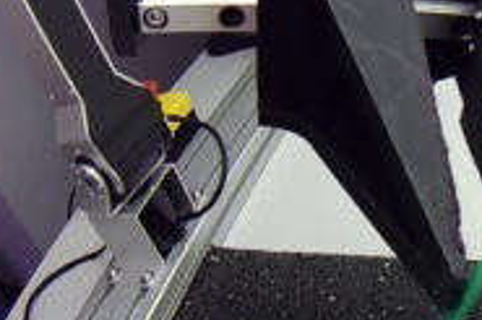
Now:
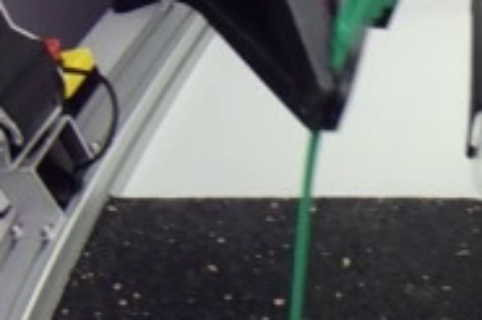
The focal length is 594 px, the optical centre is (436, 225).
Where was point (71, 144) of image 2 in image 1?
[175, 193]
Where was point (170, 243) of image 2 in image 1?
[277, 298]
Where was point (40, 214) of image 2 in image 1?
[139, 260]
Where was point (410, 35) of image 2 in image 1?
out of view
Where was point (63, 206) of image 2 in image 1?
[165, 255]
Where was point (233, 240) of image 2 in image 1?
[344, 299]
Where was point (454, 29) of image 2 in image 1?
out of view
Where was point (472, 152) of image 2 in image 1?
out of view
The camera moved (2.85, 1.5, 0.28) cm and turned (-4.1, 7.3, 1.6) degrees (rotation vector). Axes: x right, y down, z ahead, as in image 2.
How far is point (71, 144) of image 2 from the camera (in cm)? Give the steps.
Match in image 1: (175, 193)
Lens distortion: too large to triangulate
Estimated depth ≈ 42.7 cm
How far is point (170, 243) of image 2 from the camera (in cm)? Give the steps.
Match in image 1: (277, 298)
Lens distortion: too large to triangulate
Estimated depth ≈ 42.7 cm
